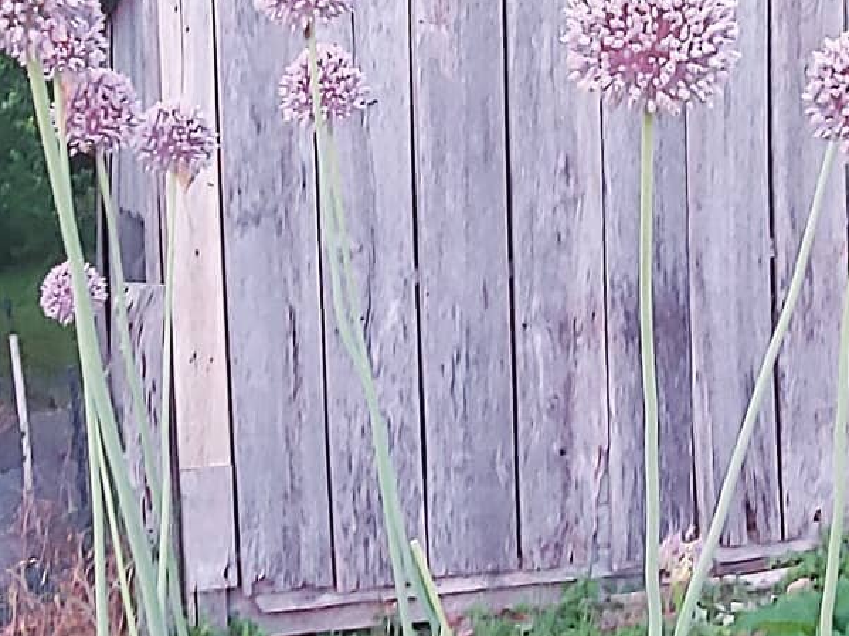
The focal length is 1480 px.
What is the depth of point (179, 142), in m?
1.646
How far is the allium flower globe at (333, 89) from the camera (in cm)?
182.8
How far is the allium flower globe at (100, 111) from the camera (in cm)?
137.5
